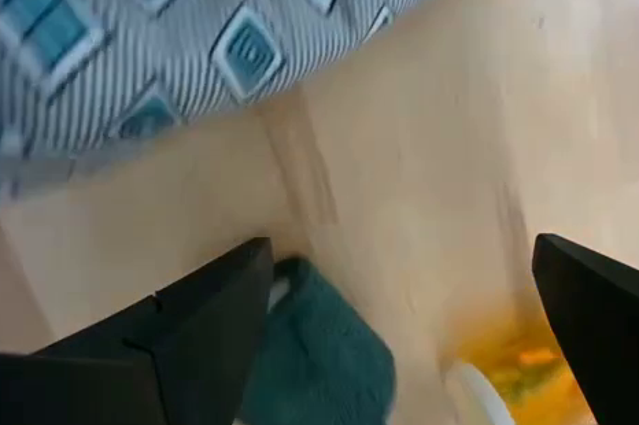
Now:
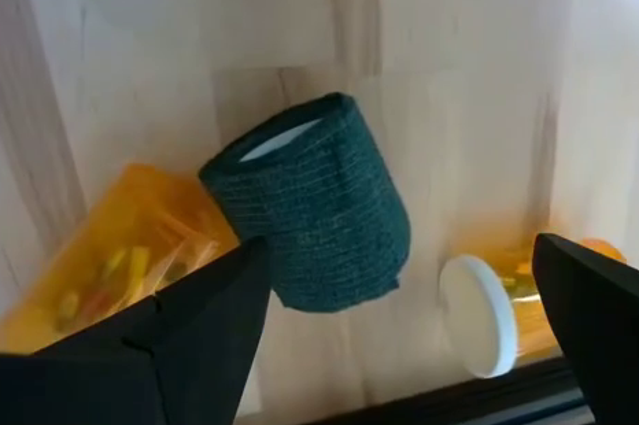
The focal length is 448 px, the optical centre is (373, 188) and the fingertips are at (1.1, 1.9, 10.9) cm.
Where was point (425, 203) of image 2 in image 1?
[411, 319]
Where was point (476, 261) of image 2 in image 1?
[472, 371]
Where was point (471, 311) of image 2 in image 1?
out of view
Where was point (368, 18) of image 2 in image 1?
[314, 174]
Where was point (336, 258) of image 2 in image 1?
out of view
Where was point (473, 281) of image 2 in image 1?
[473, 398]
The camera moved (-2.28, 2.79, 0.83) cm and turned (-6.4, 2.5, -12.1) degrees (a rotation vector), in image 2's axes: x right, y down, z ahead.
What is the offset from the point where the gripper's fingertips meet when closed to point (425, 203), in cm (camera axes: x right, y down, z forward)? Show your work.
In image 1: (411, 319)
Lens distortion: small
Corrected for the turn = (411, 319) rotated by (6.4, -2.5, 12.1) degrees = (368, 269)
Shift in y = 269 − 203 = 66 px
Pixels from centre = 269 − 188 = 81 px
Depth = (focal length × move down − pixels from centre × move ahead) / shift = (448 × 2.79 − 81 × 0.83) / 66 = (1249.92 − 67.23) / 66 = 1182.69 / 66 = 17.9 cm
Right of the camera = (x − centre x) × depth / focal length = (425 − 373) × 17.9 / 448 = 2.1 cm
Down from the camera = (y − centre y) × depth / focal length = (203 − 188) × 17.9 / 448 = 0.6 cm
From the fingertips = (right, down, depth) − fingertips = (2.1, 0.6, 17.9) − (1.1, 1.9, 10.9) = (1.0, -1.3, 7.0) cm
Between the fingers? no
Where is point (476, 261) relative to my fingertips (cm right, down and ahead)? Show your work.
In image 1: (472, 371)
Lens distortion: small
Corrected for the turn = (472, 371) rotated by (6.4, -2.5, 12.1) degrees = (415, 328)
Shift in y = 328 − 261 = 67 px
Pixels from centre = 328 − 188 = 140 px
Depth = (focal length × move down − pixels from centre × move ahead) / shift = (448 × 2.79 − 140 × 0.83) / 67 = (1249.92 − 116.2) / 67 = 1133.72 / 67 = 16.9 cm
Right of the camera = (x − centre x) × depth / focal length = (476 − 373) × 16.9 / 448 = 3.9 cm
Down from the camera = (y − centre y) × depth / focal length = (261 − 188) × 16.9 / 448 = 2.8 cm
From the fingertips = (right, down, depth) − fingertips = (3.9, 2.8, 16.9) − (1.1, 1.9, 10.9) = (2.8, 0.9, 6.0) cm
Between the fingers? no
